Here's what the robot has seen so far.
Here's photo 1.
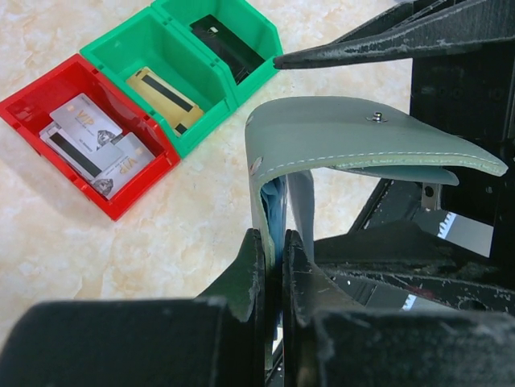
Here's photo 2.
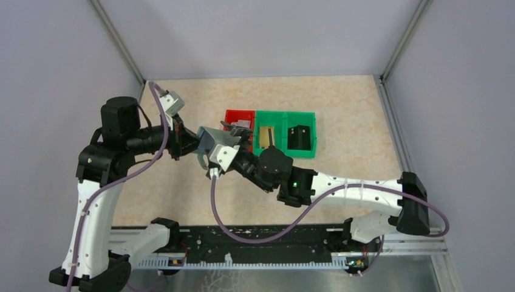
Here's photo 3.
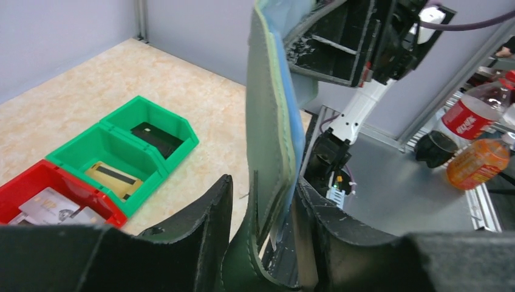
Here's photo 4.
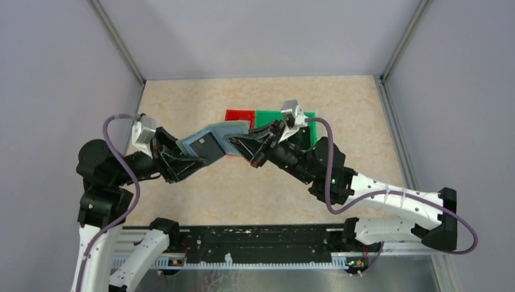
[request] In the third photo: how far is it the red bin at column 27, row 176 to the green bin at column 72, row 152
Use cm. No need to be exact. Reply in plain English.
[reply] Straight-line distance, the red bin at column 27, row 176 to the green bin at column 72, row 152: 8cm.
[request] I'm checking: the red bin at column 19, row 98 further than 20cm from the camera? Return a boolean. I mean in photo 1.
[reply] True
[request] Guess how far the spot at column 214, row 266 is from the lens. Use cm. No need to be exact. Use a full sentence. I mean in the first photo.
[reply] The z-distance from the camera to the spot at column 214, row 266 is 49cm.
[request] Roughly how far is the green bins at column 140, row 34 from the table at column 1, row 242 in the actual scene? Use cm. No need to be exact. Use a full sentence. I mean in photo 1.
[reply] The real-world distance between the green bins at column 140, row 34 and the table at column 1, row 242 is approximately 33cm.
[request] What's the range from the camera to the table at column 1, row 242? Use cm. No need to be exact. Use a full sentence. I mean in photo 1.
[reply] The table at column 1, row 242 appears at a camera distance of 44cm.
